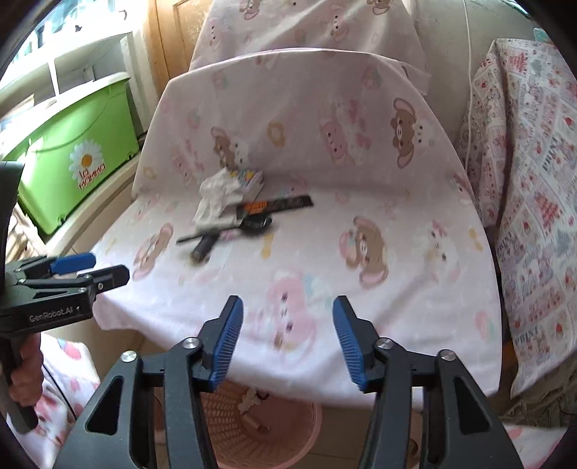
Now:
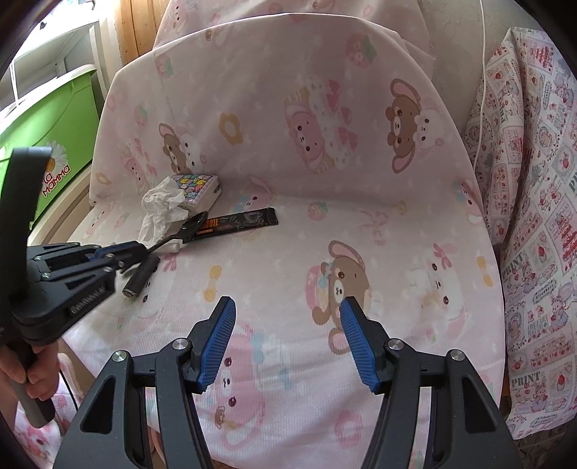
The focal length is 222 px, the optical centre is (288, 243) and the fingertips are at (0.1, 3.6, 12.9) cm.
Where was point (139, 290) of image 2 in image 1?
[203, 253]
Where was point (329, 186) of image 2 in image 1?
[351, 178]
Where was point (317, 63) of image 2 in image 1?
[342, 87]
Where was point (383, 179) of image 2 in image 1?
[391, 172]
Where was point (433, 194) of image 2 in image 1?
[430, 183]
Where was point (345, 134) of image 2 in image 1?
[362, 139]
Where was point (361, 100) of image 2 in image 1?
[372, 113]
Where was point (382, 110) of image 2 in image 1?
[388, 121]
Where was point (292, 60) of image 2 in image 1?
[324, 84]
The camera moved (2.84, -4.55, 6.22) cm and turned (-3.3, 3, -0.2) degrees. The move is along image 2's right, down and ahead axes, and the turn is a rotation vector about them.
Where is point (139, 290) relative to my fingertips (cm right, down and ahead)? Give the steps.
Same point in image 1: (203, 253)
Lens distortion: too large to triangulate
Depth by eye ~ 16.6 cm
Right of the camera ~ -13.6 cm
Down from the camera ~ 4.3 cm
From the fingertips = (right, down, depth) - fingertips = (-13.6, 4.3, 16.6) - (0.1, 3.6, 12.9) = (-13.7, 0.7, 3.7) cm
Between the fingers? no
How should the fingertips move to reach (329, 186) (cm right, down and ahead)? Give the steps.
Same point in image 1: (351, 178)
Lens distortion: too large to triangulate
Depth by eye ~ 22.3 cm
Right of the camera ~ 4.3 cm
Down from the camera ~ -6.0 cm
From the fingertips = (right, down, depth) - fingertips = (4.3, -6.0, 22.3) - (0.1, 3.6, 12.9) = (4.2, -9.6, 9.4) cm
Between the fingers? no
